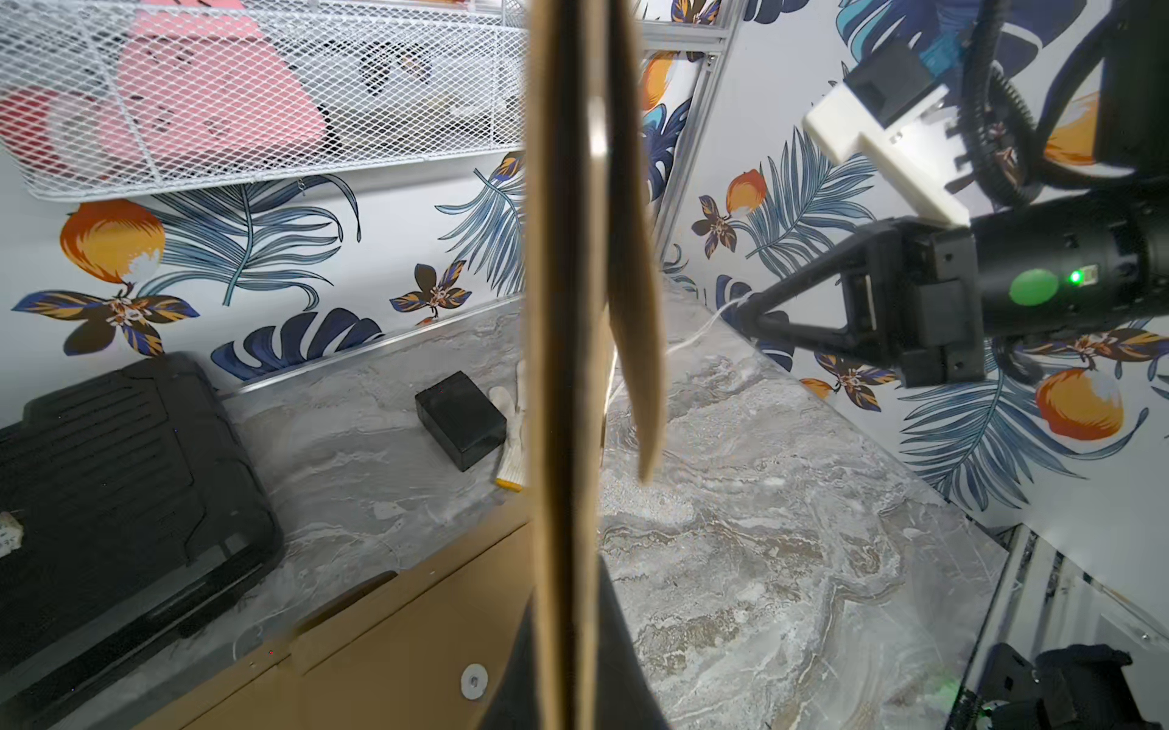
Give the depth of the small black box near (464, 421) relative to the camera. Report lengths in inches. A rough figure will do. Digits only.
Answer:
20
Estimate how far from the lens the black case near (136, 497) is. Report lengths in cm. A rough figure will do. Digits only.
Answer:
35
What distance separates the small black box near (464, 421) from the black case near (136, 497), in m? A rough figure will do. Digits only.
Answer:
0.29
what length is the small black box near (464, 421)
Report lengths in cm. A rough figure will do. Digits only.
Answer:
11
